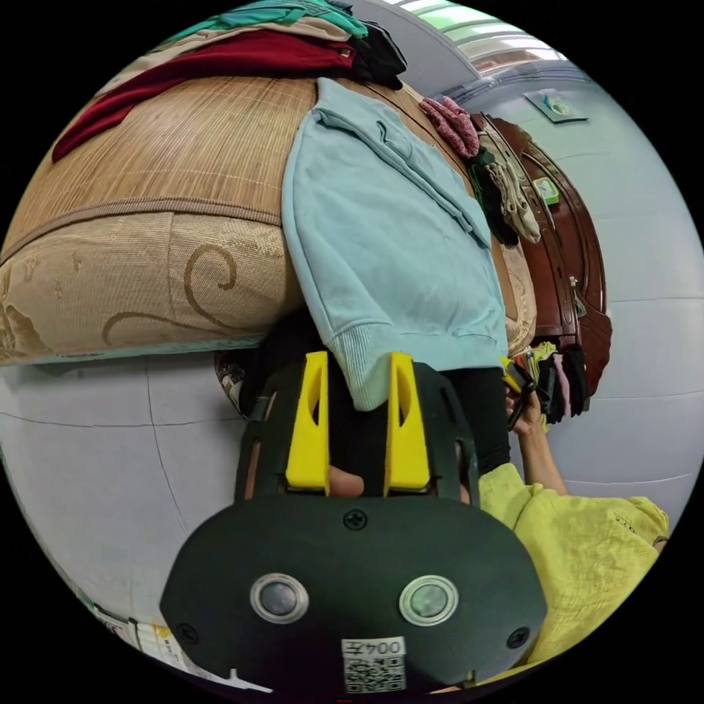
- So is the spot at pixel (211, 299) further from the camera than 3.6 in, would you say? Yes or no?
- yes
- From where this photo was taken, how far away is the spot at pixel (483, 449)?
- 31.8 cm or so.
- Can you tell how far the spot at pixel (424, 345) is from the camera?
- The depth is 32.0 cm.
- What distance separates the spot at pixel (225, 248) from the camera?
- About 14.3 cm from the camera.
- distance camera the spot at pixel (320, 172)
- The camera is 19.4 cm from the spot at pixel (320, 172).
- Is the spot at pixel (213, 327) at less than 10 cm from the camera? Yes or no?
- no
